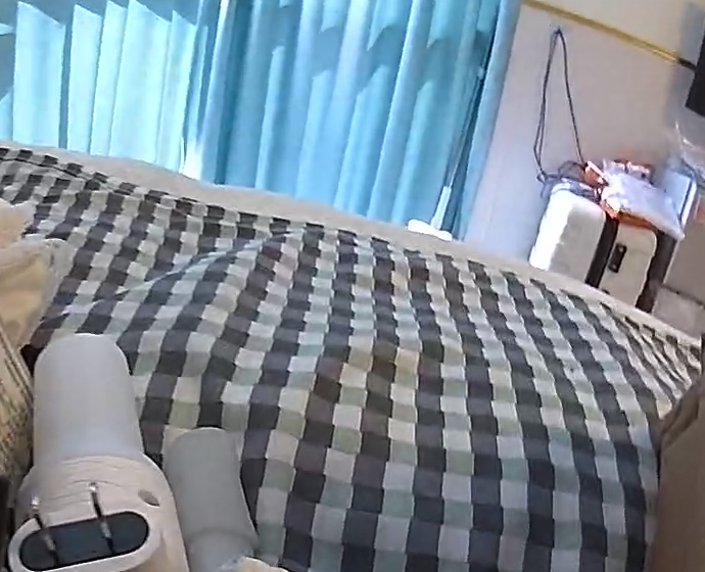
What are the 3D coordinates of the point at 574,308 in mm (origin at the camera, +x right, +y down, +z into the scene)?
(118, 7, 323)

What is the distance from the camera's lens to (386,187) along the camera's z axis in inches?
83.08

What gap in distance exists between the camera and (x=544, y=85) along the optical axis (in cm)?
185.3

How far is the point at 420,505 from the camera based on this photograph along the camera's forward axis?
0.18 m

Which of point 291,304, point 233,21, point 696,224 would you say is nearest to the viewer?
point 291,304

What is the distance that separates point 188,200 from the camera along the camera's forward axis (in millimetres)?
356

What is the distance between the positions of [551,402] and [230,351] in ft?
0.39

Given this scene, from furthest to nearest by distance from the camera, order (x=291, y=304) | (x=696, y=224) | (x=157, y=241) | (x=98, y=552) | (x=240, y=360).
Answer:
(x=696, y=224) → (x=157, y=241) → (x=291, y=304) → (x=240, y=360) → (x=98, y=552)

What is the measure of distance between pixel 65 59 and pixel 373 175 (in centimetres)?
112.7

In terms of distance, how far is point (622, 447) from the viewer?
0.689 feet

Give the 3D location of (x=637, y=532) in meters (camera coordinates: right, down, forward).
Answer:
(0.096, 0.073, 0.181)

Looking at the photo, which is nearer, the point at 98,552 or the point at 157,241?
the point at 98,552

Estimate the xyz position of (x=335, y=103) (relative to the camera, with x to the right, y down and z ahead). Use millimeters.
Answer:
(-38, -612, 2057)

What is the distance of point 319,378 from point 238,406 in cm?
3.0

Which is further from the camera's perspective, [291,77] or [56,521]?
[291,77]

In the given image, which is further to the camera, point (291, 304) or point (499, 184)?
point (499, 184)

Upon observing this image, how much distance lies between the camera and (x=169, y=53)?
1.80 m

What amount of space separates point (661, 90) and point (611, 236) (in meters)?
0.64

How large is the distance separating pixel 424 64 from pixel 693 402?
193.0cm

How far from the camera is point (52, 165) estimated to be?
13.83 inches

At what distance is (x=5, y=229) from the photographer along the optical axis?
0.21 metres

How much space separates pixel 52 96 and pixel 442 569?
1305 millimetres

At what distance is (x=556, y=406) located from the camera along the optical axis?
0.23 meters
